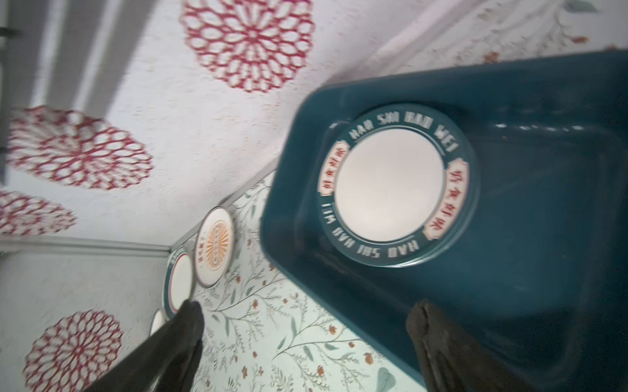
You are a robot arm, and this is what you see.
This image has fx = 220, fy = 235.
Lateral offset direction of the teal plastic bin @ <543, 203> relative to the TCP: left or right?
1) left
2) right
2
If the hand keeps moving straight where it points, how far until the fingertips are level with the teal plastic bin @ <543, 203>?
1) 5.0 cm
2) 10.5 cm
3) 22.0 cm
2
